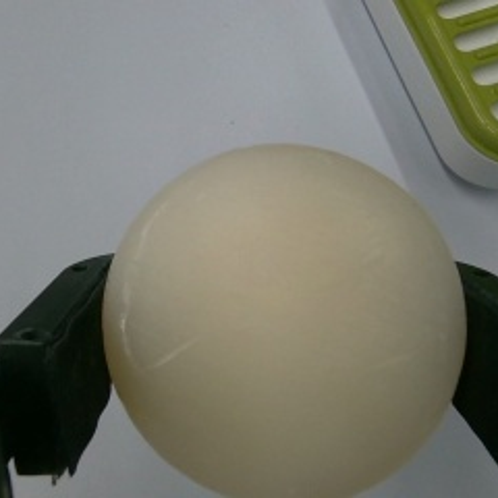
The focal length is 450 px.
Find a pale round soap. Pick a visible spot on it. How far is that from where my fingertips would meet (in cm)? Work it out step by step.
Where the fingertips would meet: at (262, 283), depth ≈ 11.2 cm
Pale round soap: at (285, 326), depth ≈ 7.5 cm
Forward = object depth - fingertip depth = 7.5 - 11.2 = -3.7 cm
Right of the fingertips ≈ 0.1 cm
Down from the fingertips ≈ 0.4 cm
Distance = √(forward² + right² + down²) = √((-3.7)² + 0.1² + 0.4²) = 3.7 cm
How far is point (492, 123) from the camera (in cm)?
14.5
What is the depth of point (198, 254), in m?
0.077
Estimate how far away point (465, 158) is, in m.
0.157
